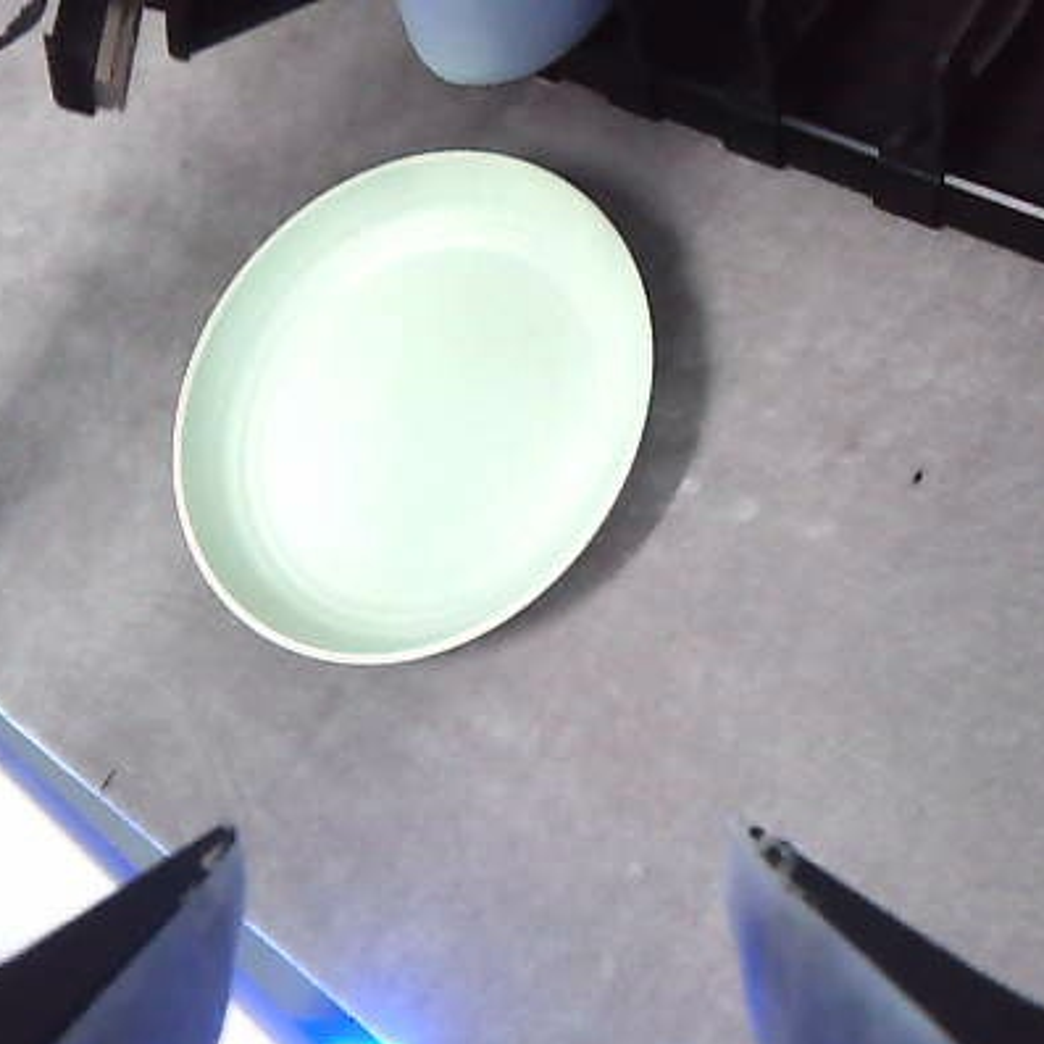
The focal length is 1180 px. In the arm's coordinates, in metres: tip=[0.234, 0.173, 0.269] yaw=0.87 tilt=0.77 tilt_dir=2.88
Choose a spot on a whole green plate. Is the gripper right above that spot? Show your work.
Whole green plate: at (414, 406)
Going straight down, the gripper lands at: (821, 954)
Offset right in the image ≈ -0.139 m
Offset up in the image ≈ 0.208 m
Image right, in the arm's axes = (cos(yaw), sin(yaw)) = (cos(0.87), sin(0.87)) = (0.645, 0.764)
Image up, in the arm's axes = (-sin(yaw), cos(yaw)) = (-0.764, 0.645)
Move = offset right × image right + offset up × image up = -0.139 × (0.645, 0.764) + 0.208 × (-0.764, 0.645) = (-0.249, 0.028) m
Target = tip + move = (0.234, 0.173) + (-0.249, 0.028) = (-0.015, 0.201) m
Length of the move = √((-0.249)² + 0.028²) = 0.251 m
Lined up (within 0.02 m)? 0.251 ≥ 0.02, so no
